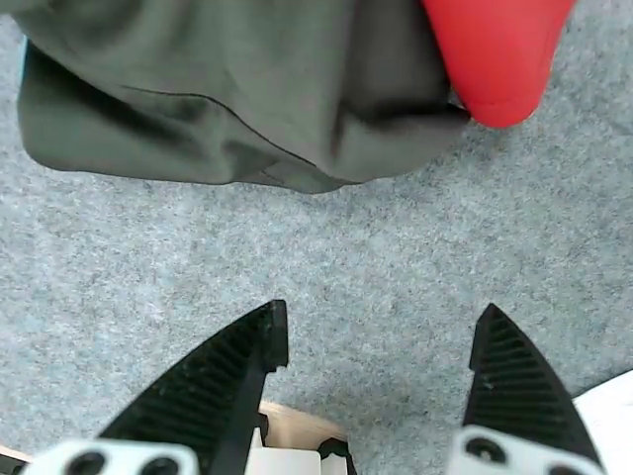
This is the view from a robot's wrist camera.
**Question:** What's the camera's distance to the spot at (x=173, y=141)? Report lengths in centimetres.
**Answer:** The camera is 16.3 centimetres from the spot at (x=173, y=141).

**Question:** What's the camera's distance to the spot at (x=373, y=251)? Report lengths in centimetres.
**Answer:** The camera is 21.7 centimetres from the spot at (x=373, y=251).

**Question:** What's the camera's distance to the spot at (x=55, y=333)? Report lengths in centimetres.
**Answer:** The camera is 23.4 centimetres from the spot at (x=55, y=333).

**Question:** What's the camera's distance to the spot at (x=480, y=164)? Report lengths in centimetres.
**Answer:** The camera is 20.2 centimetres from the spot at (x=480, y=164).

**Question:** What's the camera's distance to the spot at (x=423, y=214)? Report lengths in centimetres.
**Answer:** The camera is 21.0 centimetres from the spot at (x=423, y=214).

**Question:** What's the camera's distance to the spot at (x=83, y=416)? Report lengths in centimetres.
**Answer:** The camera is 25.4 centimetres from the spot at (x=83, y=416).

